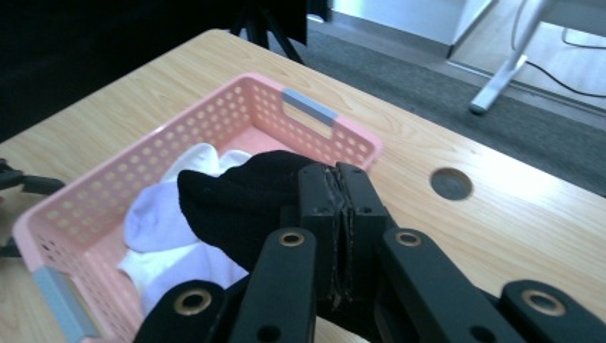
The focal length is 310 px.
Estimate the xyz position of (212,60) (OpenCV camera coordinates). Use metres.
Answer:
(-0.165, -0.202, 0.567)

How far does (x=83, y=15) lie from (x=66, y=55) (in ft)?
0.365

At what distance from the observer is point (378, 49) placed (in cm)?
164.1

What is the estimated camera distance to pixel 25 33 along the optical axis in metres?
0.710

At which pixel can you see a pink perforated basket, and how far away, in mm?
(215, 107), 387 mm

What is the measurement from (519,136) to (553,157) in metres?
0.139

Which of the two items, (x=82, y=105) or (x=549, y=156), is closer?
(x=82, y=105)

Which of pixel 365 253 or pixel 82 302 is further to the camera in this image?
pixel 82 302

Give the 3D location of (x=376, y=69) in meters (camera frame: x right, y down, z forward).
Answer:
(0.368, -0.505, 1.539)

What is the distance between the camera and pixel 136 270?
319mm

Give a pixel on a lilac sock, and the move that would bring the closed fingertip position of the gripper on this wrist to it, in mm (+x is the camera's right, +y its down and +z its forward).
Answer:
(146, 220), offset (-188, 51, 244)

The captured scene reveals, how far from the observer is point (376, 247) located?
7.7cm

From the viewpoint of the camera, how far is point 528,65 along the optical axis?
1496 mm

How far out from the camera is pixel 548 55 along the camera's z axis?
1533 mm

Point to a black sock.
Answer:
(243, 205)

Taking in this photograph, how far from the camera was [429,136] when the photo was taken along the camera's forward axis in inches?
16.73

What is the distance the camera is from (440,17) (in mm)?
1468

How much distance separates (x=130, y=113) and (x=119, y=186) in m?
0.199

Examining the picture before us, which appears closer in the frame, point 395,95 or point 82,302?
point 82,302

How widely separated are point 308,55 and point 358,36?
319 mm
